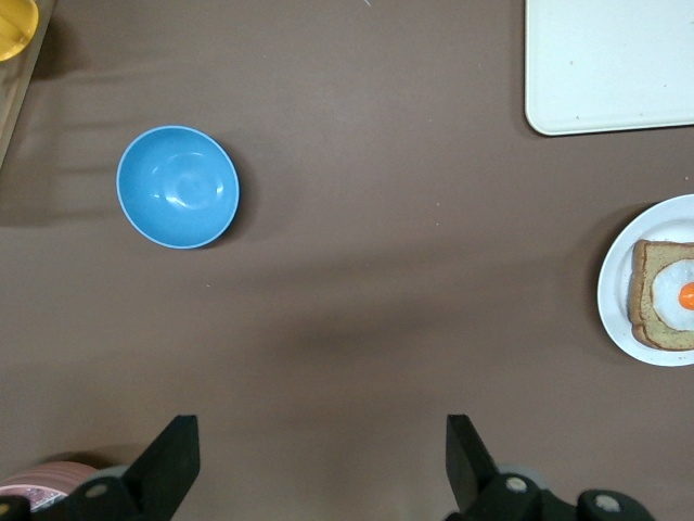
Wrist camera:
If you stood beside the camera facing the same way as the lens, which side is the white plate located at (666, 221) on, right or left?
Right.
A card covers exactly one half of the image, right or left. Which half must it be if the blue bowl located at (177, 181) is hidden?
Left.
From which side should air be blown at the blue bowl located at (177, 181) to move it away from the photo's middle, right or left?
Right.
